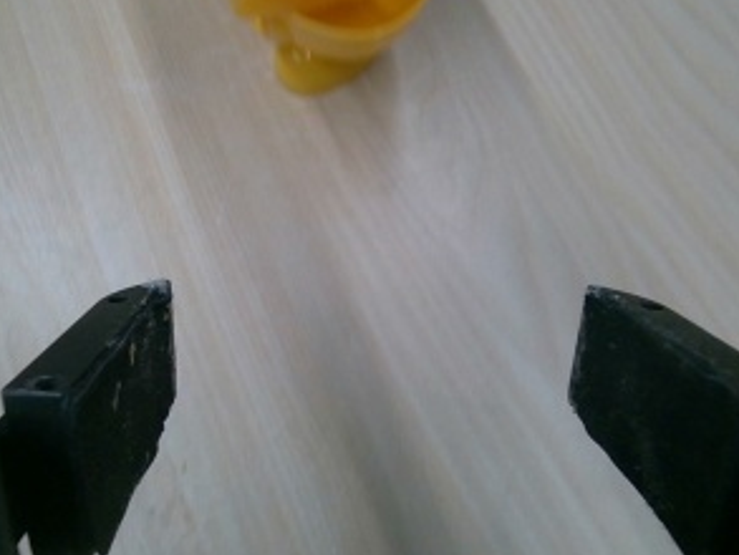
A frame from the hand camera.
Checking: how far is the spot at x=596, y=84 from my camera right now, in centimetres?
23.3
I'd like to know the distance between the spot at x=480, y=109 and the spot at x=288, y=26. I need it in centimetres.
9.2
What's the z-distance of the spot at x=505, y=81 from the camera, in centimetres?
22.9
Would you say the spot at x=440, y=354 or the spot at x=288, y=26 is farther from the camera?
spot at x=440, y=354
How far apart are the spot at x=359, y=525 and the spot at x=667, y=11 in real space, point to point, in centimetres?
24.5
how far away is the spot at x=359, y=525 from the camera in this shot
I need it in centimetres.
18.3
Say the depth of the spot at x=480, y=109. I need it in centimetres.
22.5
